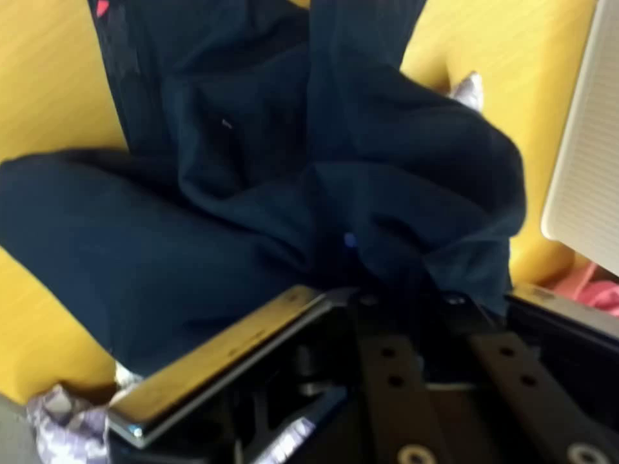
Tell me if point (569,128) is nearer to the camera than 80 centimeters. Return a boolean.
True
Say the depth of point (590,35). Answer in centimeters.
Depth: 33.6 centimeters.
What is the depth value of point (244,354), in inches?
Point (244,354) sits about 4.0 inches away.
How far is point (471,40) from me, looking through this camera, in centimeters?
31.8 centimeters from the camera.
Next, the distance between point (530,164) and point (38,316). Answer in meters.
Somewhere around 0.388 meters.
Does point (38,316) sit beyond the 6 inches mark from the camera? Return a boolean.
True
